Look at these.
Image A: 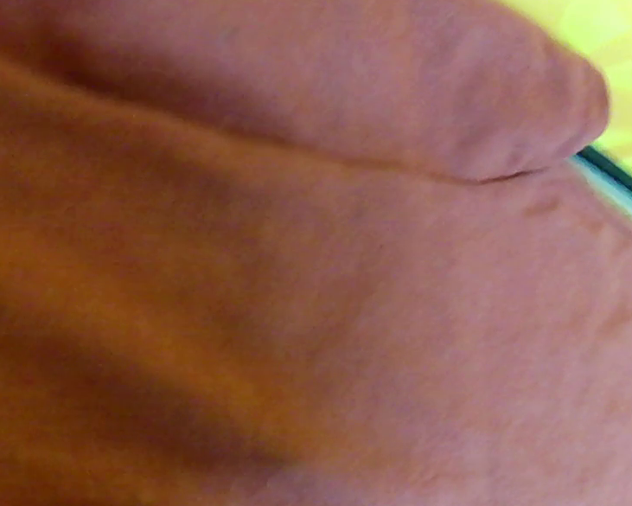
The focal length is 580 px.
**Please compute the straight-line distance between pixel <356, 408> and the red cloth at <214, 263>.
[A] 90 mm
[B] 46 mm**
B

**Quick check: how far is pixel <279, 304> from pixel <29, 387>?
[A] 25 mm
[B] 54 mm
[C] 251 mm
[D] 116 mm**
B

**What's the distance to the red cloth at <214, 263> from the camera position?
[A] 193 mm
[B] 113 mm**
B

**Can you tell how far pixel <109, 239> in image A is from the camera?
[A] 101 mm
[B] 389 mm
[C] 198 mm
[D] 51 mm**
A

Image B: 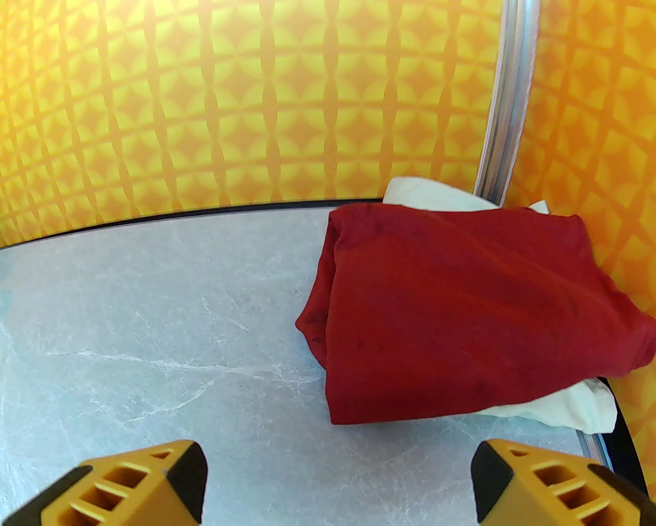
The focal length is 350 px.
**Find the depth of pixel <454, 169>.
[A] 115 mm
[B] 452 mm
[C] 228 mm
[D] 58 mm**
B

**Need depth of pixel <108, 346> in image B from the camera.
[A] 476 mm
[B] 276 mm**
B

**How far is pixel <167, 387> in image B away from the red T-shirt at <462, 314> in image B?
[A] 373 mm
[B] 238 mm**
B

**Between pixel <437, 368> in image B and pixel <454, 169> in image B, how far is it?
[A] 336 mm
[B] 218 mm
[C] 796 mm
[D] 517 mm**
A

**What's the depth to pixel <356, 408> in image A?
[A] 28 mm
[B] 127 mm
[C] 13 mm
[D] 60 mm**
B

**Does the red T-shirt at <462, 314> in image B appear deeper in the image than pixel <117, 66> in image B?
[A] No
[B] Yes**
A

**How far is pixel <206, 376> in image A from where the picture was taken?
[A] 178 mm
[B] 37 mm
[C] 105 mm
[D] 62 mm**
C

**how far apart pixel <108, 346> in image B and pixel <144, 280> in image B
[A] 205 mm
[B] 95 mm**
B

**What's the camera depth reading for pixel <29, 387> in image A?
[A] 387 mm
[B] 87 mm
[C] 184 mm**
B

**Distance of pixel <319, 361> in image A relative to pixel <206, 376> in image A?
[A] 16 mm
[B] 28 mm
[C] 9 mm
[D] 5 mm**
B

